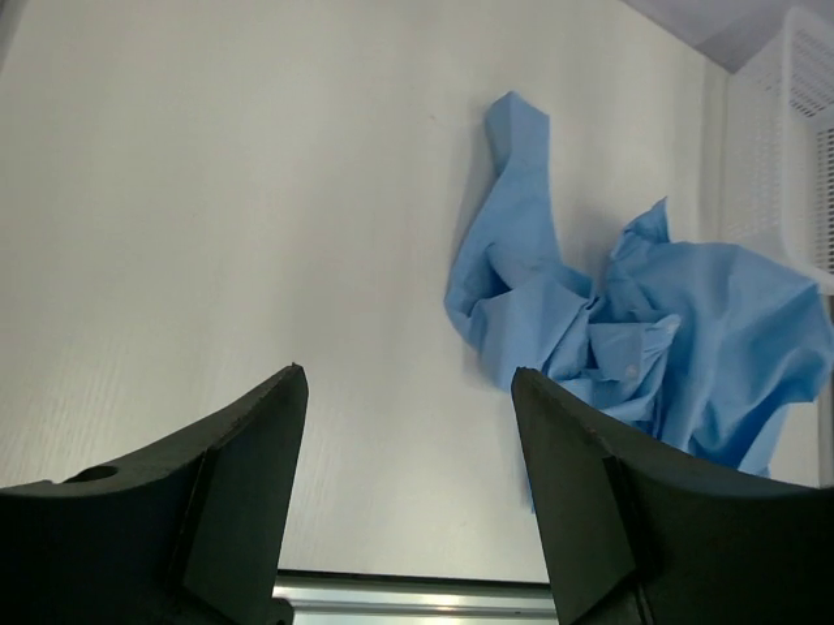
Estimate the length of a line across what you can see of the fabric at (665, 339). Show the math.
Actual size ≈ 35.3 cm
Endpoints: (474, 219), (785, 415)
Size in the image = √((785 − 474)² + (415 − 219)²) = 368 px
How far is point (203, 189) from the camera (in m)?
0.410
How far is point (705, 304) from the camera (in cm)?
43.3
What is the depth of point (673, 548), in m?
0.062
